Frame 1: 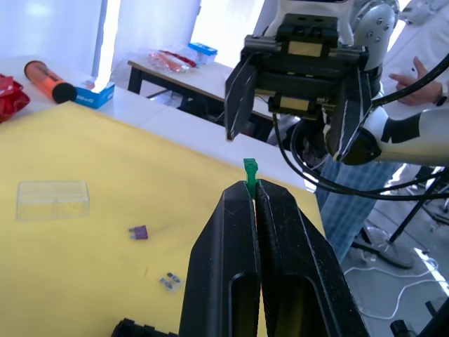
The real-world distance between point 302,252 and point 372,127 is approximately 31 cm.
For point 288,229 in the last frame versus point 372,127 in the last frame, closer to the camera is point 288,229 in the last frame.
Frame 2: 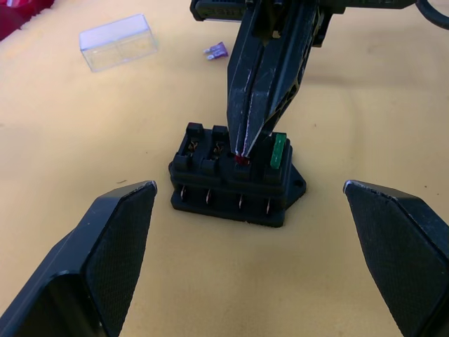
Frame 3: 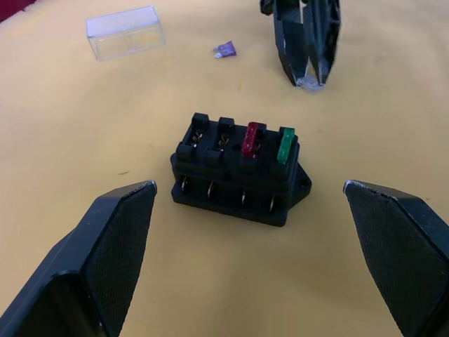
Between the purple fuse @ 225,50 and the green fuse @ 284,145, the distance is 15 cm.
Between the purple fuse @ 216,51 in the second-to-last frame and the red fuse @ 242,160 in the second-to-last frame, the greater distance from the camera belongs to the purple fuse.
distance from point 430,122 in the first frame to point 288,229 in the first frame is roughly 33 cm
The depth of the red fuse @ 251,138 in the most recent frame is 14 cm.
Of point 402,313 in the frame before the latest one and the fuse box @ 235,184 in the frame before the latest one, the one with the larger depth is the fuse box @ 235,184 in the frame before the latest one.
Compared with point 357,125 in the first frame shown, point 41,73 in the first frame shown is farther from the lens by 43 cm.
